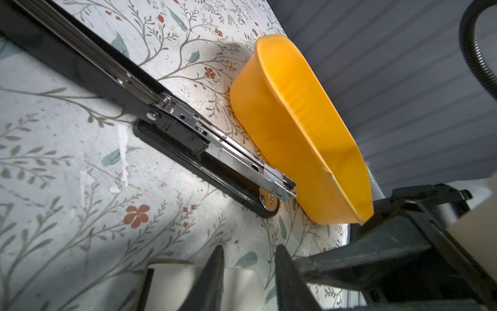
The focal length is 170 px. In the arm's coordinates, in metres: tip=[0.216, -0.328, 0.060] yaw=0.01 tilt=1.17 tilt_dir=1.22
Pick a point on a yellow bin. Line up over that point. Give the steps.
Yellow bin: pixel (287, 114)
Going straight down, the gripper lands at: (202, 261)
Gap right in the image ≈ 0.037 m
Gap up in the image ≈ 0.111 m
Image right, in the arm's axes = (cos(yaw), sin(yaw)) = (cos(0.01), sin(0.01)) = (1.000, 0.010)
Image up, in the arm's axes = (-sin(yaw), cos(yaw)) = (-0.010, 1.000)
Move = gap right * image right + gap up * image up = 0.037 * (1.000, 0.010) + 0.111 * (-0.010, 1.000) = (0.036, 0.111) m
New position = tip + move = (0.216, -0.328) + (0.036, 0.111) = (0.252, -0.217) m
Distance to move = sqrt(0.036^2 + 0.111^2) = 0.117 m
Already lined up (within 0.02 m)? 0.117 >= 0.02, so no
